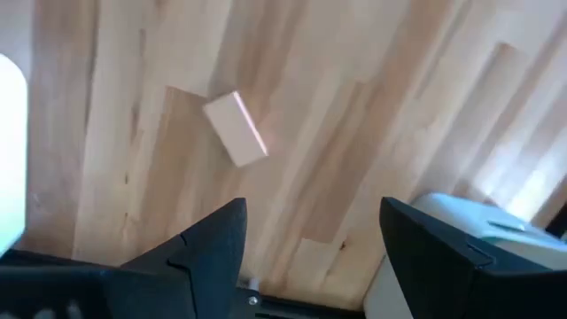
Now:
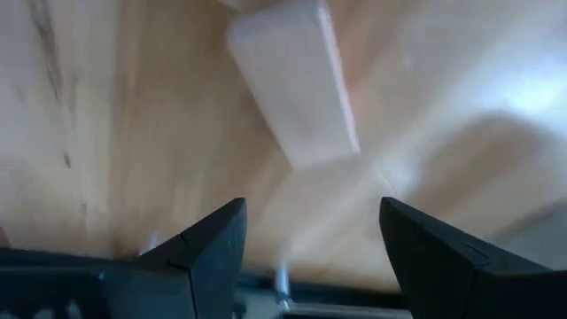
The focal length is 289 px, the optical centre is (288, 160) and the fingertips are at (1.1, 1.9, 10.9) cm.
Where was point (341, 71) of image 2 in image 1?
[250, 118]
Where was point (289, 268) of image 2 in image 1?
[259, 278]
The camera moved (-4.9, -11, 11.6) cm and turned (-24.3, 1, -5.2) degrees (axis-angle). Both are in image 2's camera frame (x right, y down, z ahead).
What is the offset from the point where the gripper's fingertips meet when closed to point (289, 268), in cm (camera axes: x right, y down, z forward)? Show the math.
In image 1: (259, 278)
Lens distortion: small
Without the rotation = (259, 278) rotated by (24.3, -1, 5.2) degrees = (252, 147)
Parallax in y = 147 - 268 = -121 px
Pixels from centre = 147 - 160 = -13 px
Depth = (focal length · move down - pixels from centre · move ahead) / parallax = (289 · (-11) - (-13) · 11.6) / (-121) = (-3179 - (-150.8)) / (-121) = -3028.2 / (-121) = 25.0 cm
Right of the camera = (x - centre x) · depth / focal length = (289 - 288) · 25.0 / 289 = 0.1 cm
Down from the camera = (y - centre y) · depth / focal length = (268 - 160) · 25.0 / 289 = 9.3 cm
Offset = (right, down, depth) - fingertips = (0.1, 9.3, 25.0) - (1.1, 1.9, 10.9) = (-1.0, 7.4, 14.1) cm
Between the fingers? no
